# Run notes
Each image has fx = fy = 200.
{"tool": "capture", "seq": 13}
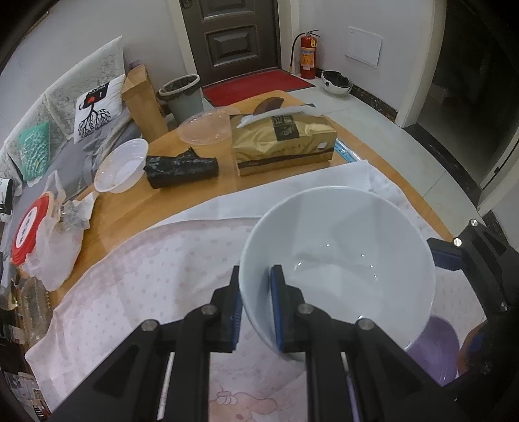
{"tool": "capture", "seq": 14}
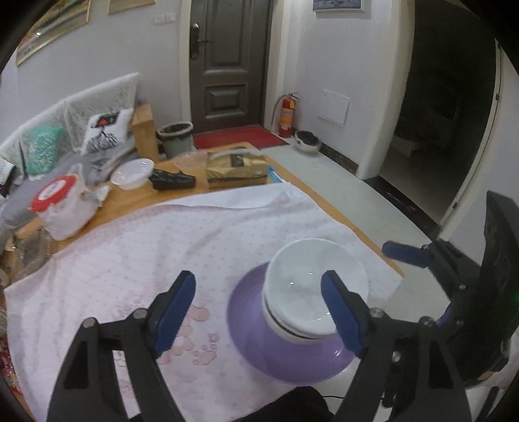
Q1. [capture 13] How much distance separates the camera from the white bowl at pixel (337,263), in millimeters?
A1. 149 millimeters

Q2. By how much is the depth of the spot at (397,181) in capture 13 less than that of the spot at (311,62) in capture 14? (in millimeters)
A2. 1115 millimeters

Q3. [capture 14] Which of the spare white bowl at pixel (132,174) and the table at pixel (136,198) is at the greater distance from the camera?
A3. the spare white bowl

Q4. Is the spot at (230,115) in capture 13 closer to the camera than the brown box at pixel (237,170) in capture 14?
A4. yes

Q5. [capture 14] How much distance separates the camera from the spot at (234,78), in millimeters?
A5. 1699 millimeters

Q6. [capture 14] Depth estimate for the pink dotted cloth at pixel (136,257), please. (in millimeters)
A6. 337 millimeters

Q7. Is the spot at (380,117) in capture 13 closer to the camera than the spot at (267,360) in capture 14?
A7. no

